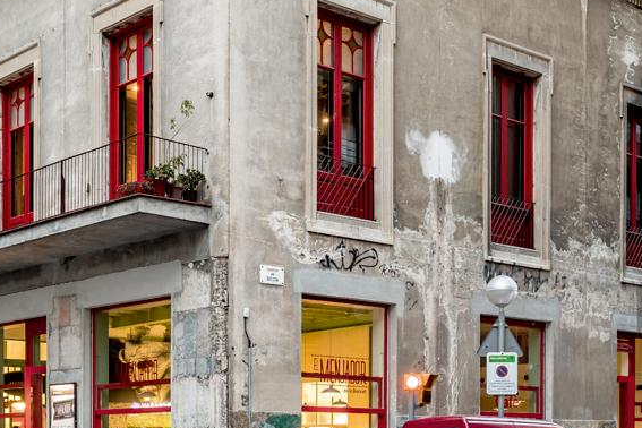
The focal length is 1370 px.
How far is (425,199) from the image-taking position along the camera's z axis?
25.0 m

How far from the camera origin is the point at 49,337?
25.4m

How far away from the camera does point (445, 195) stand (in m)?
25.5

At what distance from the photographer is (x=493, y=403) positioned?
88.0 feet

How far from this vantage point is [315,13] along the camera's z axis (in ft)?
75.9

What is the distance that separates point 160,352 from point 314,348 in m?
2.58

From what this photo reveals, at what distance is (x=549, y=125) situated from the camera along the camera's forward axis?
28.0 metres

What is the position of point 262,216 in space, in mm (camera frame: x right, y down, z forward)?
(-945, 42, 21976)

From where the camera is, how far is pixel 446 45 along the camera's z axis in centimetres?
2570

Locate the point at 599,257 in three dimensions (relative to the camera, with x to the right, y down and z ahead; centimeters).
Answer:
(581, 89, 2925)

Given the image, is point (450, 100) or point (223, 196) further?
point (450, 100)

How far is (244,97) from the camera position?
71.7ft

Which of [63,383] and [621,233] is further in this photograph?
[621,233]

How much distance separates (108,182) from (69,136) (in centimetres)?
183

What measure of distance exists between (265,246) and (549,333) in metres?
8.08

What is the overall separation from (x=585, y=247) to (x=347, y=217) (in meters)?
7.34

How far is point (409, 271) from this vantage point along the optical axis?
24531 mm

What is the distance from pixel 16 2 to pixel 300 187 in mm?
8087

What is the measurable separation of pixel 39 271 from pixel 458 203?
8004 millimetres

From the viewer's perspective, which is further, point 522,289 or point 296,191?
point 522,289

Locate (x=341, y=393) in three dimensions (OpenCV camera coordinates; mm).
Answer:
(331, 3014, 23515)
